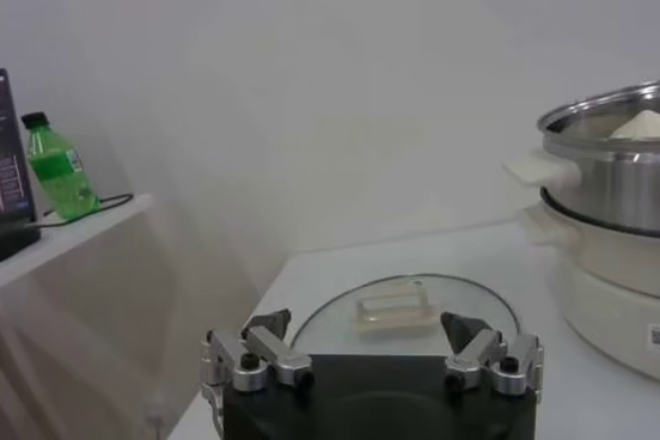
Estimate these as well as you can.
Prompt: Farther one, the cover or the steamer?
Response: That would be the cover.

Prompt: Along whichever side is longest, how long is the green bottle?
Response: It's about 165 mm long.

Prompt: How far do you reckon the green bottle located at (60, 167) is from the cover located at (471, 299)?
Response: The distance is about 637 mm.

